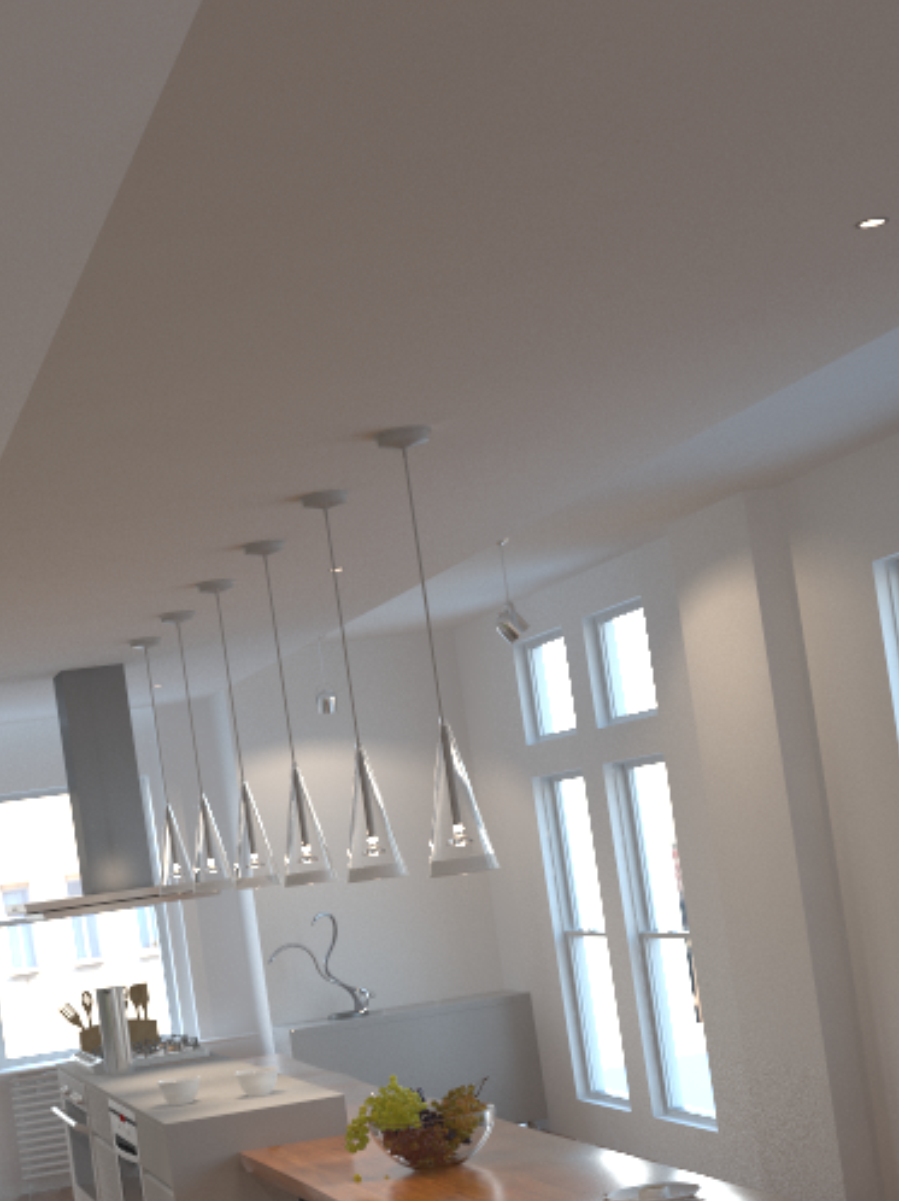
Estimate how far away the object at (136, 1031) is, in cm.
963.8
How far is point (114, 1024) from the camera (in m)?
8.670
